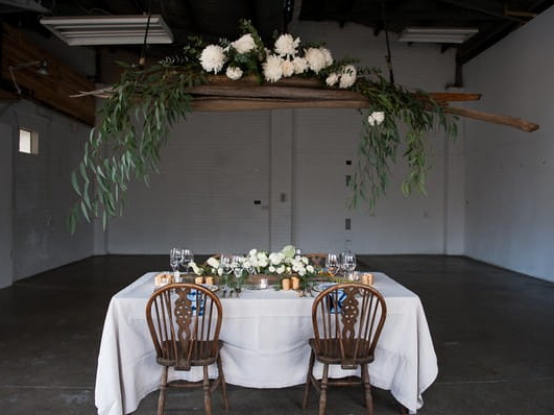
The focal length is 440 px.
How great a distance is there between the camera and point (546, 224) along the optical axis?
23.3 feet

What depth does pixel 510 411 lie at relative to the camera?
9.07ft

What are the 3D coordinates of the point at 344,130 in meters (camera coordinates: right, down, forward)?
(1.53, -1.72, 9.79)

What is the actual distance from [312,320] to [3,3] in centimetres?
501

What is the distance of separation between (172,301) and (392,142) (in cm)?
155

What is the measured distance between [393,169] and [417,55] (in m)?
2.62

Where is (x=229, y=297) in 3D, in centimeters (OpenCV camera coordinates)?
(-28, 53, 259)

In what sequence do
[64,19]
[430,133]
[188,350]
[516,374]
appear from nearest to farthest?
[188,350]
[516,374]
[64,19]
[430,133]

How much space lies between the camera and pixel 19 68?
605 cm

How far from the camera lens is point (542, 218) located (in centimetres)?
720

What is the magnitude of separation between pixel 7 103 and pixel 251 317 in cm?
575

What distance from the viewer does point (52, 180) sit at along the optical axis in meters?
7.82

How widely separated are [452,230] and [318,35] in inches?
211

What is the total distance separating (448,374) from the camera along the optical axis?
131 inches

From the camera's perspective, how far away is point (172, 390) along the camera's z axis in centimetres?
302

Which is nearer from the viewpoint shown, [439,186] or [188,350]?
[188,350]

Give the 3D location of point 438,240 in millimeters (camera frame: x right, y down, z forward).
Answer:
(3756, 763, 10093)

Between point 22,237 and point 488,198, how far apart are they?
8579mm

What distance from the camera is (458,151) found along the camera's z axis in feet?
32.7

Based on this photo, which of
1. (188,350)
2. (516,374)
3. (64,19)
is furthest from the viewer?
(64,19)

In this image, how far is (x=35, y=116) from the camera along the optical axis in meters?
7.25

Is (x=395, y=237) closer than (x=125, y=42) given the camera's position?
No

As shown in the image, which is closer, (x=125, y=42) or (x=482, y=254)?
(x=125, y=42)
